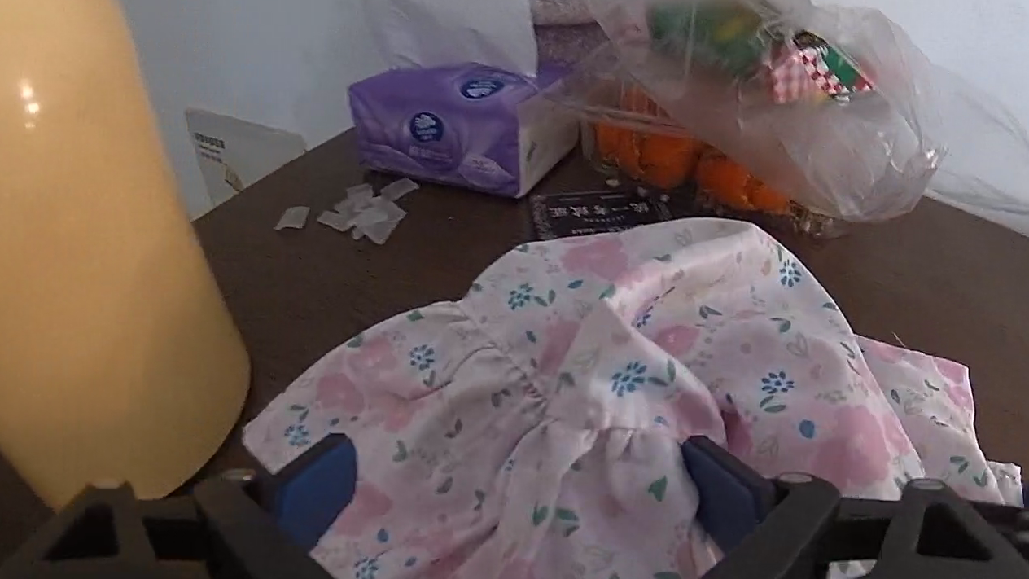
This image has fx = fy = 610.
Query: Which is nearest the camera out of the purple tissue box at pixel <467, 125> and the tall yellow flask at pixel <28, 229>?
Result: Pretty sure it's the tall yellow flask.
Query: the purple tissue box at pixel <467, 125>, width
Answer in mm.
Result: About 82 mm across.
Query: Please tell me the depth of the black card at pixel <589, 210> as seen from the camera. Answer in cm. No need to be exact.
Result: About 39 cm.
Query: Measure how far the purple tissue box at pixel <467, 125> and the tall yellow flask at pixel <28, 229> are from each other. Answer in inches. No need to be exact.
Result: Roughly 11 in in a straight line.
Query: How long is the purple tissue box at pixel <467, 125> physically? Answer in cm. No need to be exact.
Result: around 16 cm
